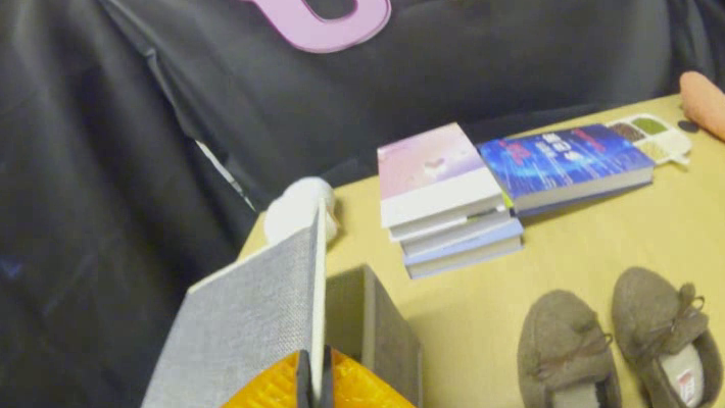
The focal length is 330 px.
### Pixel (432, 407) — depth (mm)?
290

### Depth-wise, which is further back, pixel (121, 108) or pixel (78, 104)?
pixel (121, 108)

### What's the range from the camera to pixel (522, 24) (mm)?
592

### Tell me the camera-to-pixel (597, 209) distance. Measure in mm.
412

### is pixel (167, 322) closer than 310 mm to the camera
No

